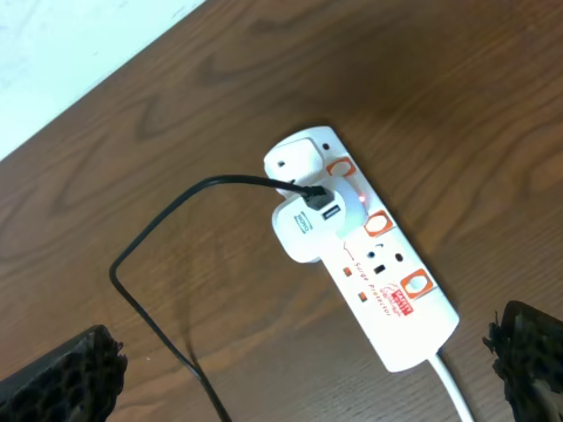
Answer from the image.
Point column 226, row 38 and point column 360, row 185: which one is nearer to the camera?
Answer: Point column 360, row 185.
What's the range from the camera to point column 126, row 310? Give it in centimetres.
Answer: It's 38.7 centimeters away.
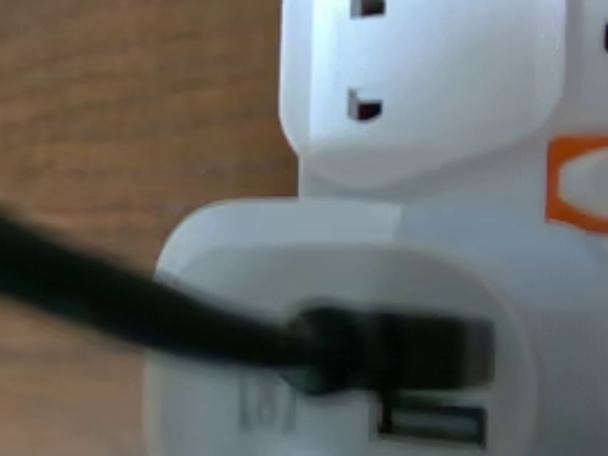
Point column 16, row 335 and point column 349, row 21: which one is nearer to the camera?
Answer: Point column 349, row 21.
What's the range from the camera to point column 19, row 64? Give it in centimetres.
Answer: It's 19.3 centimeters away.
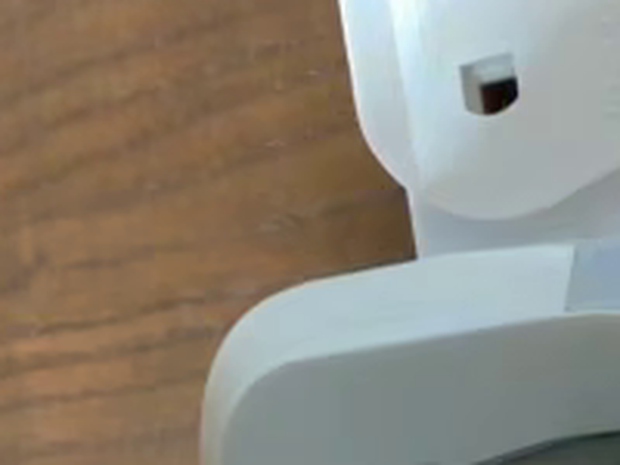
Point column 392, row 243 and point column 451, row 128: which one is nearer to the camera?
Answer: Point column 451, row 128.
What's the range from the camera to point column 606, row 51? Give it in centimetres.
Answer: It's 10.6 centimeters away.
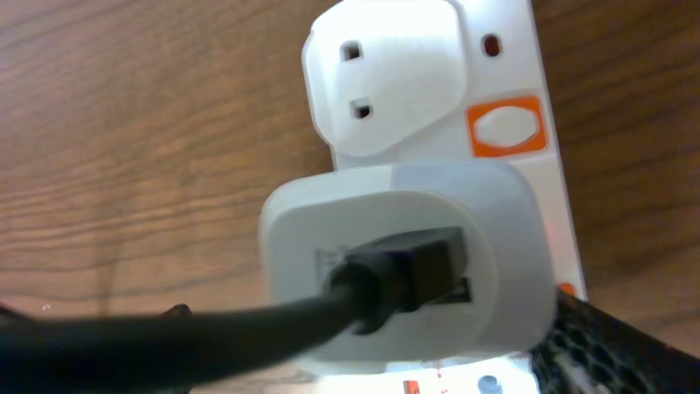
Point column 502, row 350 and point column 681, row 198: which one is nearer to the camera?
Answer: Point column 502, row 350.
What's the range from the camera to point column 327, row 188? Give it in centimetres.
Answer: It's 8.3 centimeters away.
